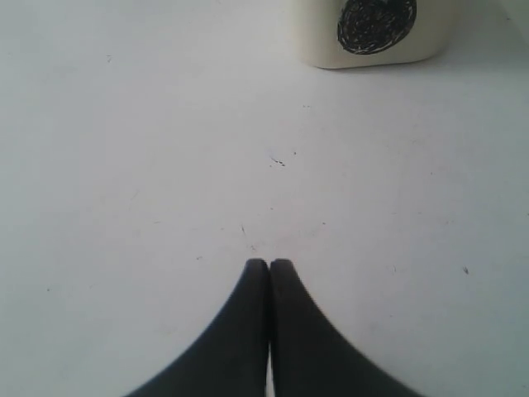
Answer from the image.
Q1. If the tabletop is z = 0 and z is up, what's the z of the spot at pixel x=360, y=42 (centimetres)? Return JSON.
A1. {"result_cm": 3.5}

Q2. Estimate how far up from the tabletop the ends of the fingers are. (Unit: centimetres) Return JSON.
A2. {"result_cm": 11.5}

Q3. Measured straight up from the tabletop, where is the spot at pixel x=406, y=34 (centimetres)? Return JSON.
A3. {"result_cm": 4.0}

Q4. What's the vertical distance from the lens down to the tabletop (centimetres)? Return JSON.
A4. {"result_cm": 22.3}

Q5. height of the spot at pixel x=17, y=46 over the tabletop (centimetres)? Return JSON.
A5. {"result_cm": 0.0}

